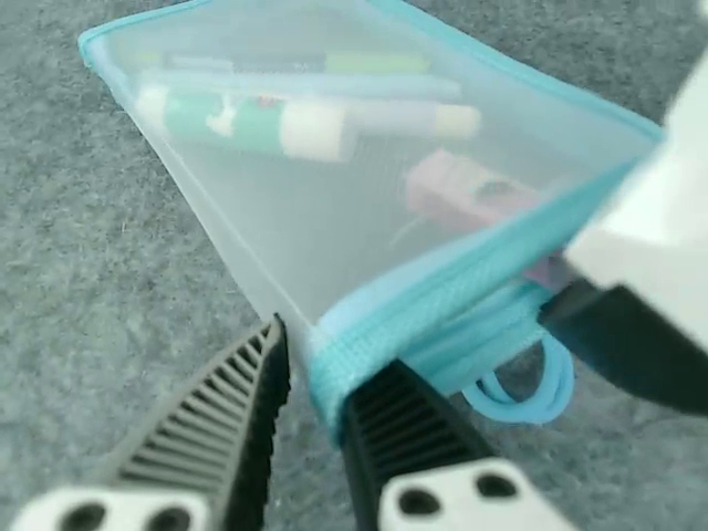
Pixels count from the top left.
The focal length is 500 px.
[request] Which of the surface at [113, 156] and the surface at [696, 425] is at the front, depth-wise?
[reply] surface at [696, 425]
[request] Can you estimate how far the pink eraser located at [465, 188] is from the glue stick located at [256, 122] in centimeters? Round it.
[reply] 8
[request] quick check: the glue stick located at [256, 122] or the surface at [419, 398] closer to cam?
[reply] surface at [419, 398]
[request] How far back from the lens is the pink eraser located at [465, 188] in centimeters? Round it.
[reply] 18
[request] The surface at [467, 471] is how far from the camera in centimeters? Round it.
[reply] 7
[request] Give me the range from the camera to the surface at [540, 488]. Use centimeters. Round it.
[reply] 16
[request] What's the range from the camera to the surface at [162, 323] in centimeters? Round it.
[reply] 18
